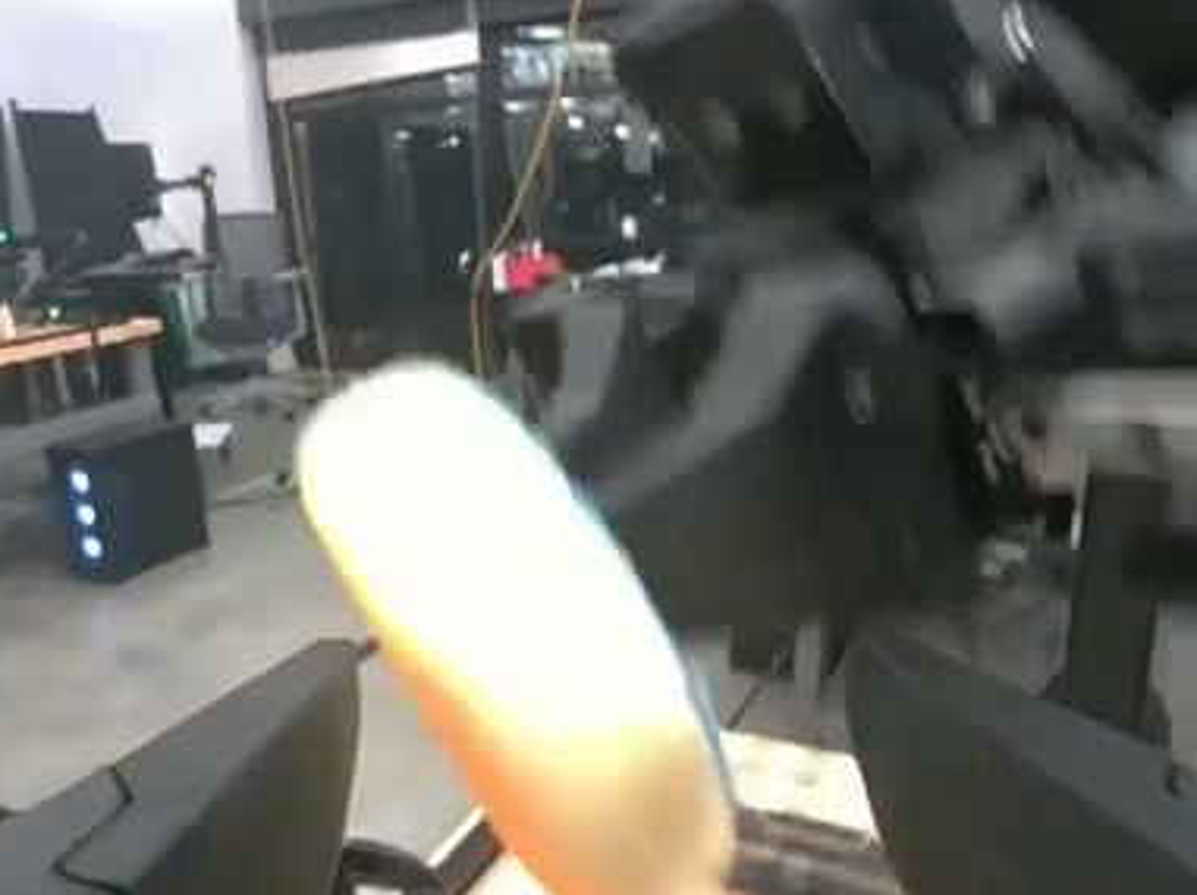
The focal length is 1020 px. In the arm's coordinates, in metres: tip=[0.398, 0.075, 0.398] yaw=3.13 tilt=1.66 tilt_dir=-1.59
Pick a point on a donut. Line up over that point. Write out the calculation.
Donut: at (516, 651)
Where the gripper would land: (620, 746)
Gap right in the image ~ -0.011 m
Gap up in the image ~ 0.005 m
Image right, in the arm's axes = (cos(yaw), sin(yaw)) = (cos(3.13), sin(3.13)) = (-1.000, 0.012)
Image up, in the arm's axes = (-sin(yaw), cos(yaw)) = (-0.012, -1.000)
Move = gap right * image right + gap up * image up = -0.011 * (-1.000, 0.012) + 0.005 * (-0.012, -1.000) = (0.011, -0.005) m
Target = tip + move = (0.398, 0.075) + (0.011, -0.005) = (0.409, 0.070) m
Length of the move = sqrt(0.011**2 + (-0.005)**2) = 0.012 m
Lined up before the move (within 0.02 m)? 0.012 < 0.02, so yes
